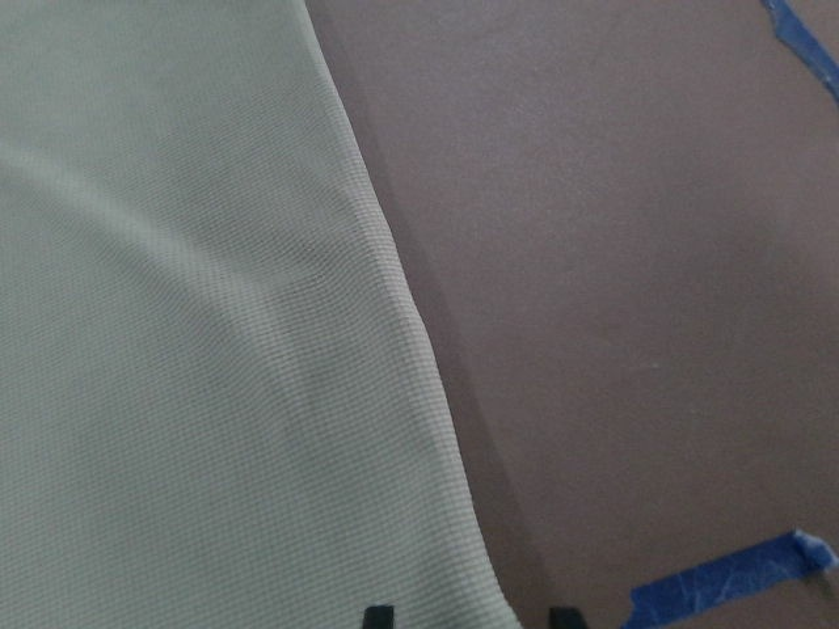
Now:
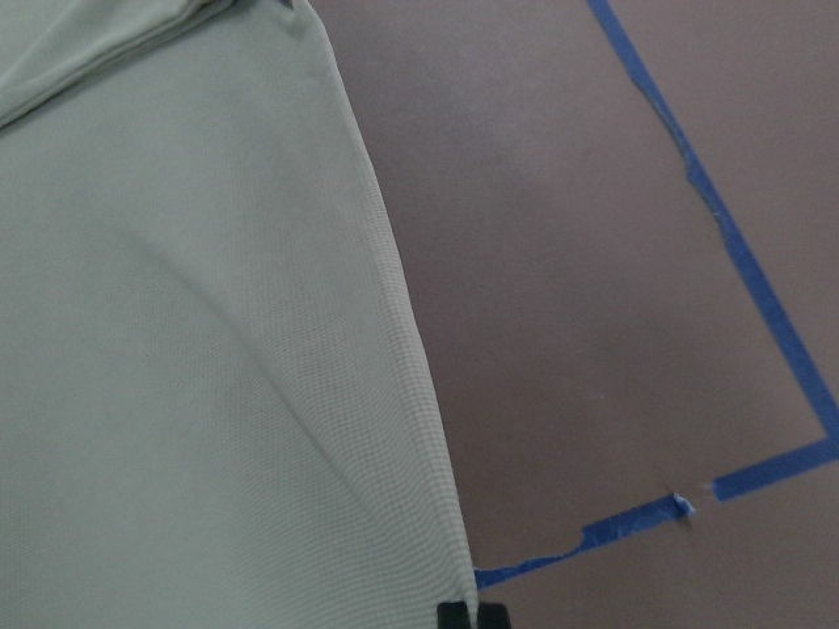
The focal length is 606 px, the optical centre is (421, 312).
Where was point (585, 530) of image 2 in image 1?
[637, 595]
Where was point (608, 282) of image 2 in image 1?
[661, 190]
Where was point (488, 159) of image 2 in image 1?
[475, 35]
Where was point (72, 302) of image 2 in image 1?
out of view
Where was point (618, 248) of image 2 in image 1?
[674, 140]
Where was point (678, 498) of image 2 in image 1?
[804, 538]
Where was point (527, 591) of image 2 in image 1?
out of view
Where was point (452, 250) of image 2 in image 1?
[421, 160]
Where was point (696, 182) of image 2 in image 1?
[793, 41]
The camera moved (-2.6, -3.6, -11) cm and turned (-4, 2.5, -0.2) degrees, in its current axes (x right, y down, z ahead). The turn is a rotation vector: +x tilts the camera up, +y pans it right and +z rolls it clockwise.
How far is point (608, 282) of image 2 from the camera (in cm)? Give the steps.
Same point in image 1: (661, 190)
Lens distortion: small
Corrected for the turn = (661, 190) rotated by (4, -2.5, 0.2) degrees = (635, 148)
Parallax in y = 148 - 282 = -134 px
Pixels from centre = 148 - 312 = -164 px
Depth = (focal length · move down - pixels from centre · move ahead) / parallax = (606 · (-3.6) - (-164) · (-11)) / (-134) = (-2181.6 - 1804) / (-134) = -3985.6 / (-134) = 29.7 cm
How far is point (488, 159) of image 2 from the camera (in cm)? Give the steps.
Same point in image 1: (475, 35)
Lens distortion: small
Corrected for the turn = (475, 35) rotated by (4, -2.5, 0.2) degrees = (451, -17)
Parallax in y = -17 - 159 = -176 px
Pixels from centre = -17 - 312 = -329 px
Depth = (focal length · move down - pixels from centre · move ahead) / parallax = (606 · (-3.6) - (-329) · (-11)) / (-176) = (-2181.6 - 3619) / (-176) = -5800.6 / (-176) = 33.0 cm
